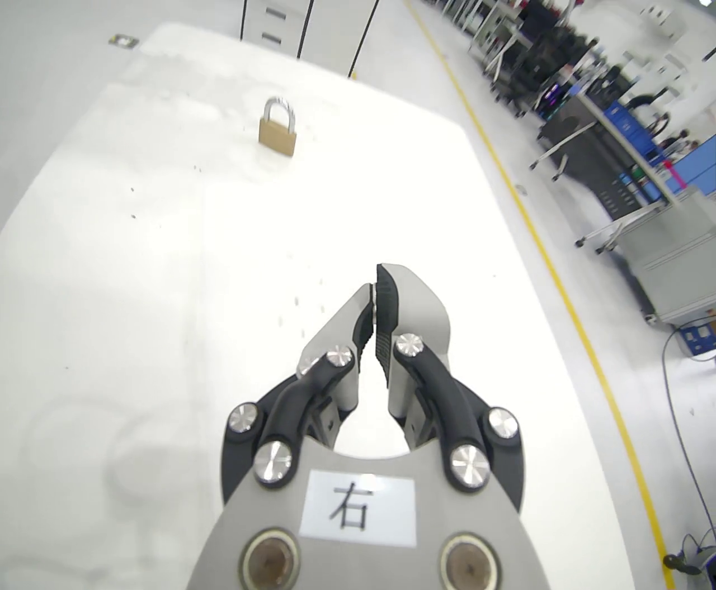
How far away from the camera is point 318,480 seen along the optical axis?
0.059 m

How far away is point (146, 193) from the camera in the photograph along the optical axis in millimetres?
243

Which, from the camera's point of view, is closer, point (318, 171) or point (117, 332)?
point (117, 332)

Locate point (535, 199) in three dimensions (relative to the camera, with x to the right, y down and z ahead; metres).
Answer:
(1.544, -0.738, 2.408)

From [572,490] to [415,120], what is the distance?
24.14 inches

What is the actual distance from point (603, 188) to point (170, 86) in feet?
10.425

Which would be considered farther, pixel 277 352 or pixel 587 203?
pixel 587 203

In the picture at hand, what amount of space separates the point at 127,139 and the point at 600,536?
648 millimetres

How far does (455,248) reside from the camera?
1.223 feet

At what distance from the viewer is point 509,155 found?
272.3 cm

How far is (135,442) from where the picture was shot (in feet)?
0.507

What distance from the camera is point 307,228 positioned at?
0.292 metres

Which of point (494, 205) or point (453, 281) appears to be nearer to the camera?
point (453, 281)

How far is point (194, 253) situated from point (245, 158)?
0.480 feet

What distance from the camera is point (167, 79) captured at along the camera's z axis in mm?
337

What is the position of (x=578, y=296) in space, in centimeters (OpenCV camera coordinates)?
(151.8, 11.8, 187.2)

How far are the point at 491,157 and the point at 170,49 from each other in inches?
107.20

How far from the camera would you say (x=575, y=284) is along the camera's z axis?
1.932 metres

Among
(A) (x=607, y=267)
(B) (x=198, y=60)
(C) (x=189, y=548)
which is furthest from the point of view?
(A) (x=607, y=267)

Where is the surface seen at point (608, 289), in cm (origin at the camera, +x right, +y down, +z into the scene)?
(198.7, 8.1, 212.1)

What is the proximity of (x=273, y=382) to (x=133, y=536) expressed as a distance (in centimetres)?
12.0

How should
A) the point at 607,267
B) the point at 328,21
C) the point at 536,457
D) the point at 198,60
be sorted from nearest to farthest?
the point at 536,457 → the point at 198,60 → the point at 328,21 → the point at 607,267

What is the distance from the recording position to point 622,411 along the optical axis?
57.17 inches
